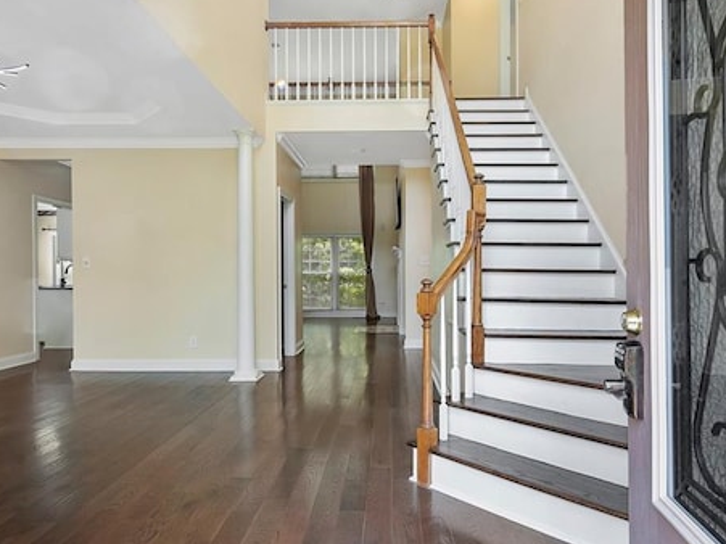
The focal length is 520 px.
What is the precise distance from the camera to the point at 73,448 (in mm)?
3281

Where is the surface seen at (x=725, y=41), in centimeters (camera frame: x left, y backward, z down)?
(-54, -77, -34)

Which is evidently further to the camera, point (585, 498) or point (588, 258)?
point (588, 258)

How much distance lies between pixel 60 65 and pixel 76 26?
809 mm

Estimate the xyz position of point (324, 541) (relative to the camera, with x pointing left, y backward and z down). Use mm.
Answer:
(154, -2051, 1081)

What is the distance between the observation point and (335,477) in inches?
107

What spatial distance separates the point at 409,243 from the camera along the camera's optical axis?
25.1ft

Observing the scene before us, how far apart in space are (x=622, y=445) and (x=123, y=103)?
4.89 meters

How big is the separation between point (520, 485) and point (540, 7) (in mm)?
4847

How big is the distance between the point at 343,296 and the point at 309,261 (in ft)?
4.24

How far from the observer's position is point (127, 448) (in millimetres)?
3271

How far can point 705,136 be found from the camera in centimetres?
81

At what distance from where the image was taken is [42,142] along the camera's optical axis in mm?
6076

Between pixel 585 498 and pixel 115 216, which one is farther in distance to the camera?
pixel 115 216

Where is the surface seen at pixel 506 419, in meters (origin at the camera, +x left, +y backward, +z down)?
(-0.69, -2.48, 0.71)

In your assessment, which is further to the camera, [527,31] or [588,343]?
[527,31]

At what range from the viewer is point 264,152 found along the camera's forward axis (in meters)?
6.00

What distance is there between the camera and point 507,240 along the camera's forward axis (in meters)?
3.97

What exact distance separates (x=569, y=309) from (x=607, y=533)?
161cm

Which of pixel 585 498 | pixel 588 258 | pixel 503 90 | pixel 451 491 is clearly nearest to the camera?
pixel 585 498

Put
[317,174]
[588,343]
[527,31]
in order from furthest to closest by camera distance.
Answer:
[317,174] > [527,31] > [588,343]

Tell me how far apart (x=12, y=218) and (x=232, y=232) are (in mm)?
2748

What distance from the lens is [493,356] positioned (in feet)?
9.87
